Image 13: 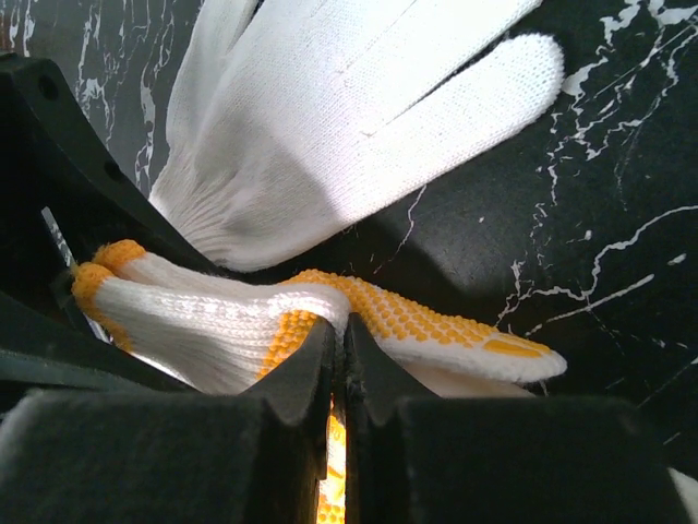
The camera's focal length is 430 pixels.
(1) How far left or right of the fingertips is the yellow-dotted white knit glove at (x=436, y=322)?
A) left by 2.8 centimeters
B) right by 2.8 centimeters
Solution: B
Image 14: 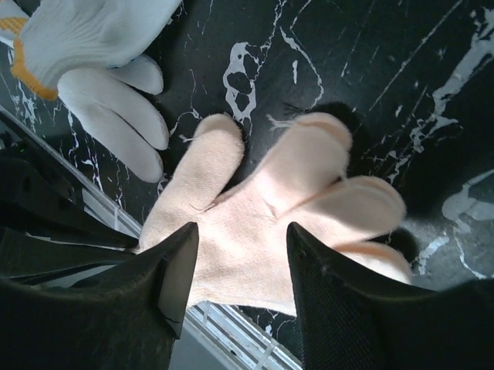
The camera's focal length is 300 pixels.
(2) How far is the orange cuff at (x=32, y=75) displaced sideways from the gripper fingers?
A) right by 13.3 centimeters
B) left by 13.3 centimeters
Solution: B
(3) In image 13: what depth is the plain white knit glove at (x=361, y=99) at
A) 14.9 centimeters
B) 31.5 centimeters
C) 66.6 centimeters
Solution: A
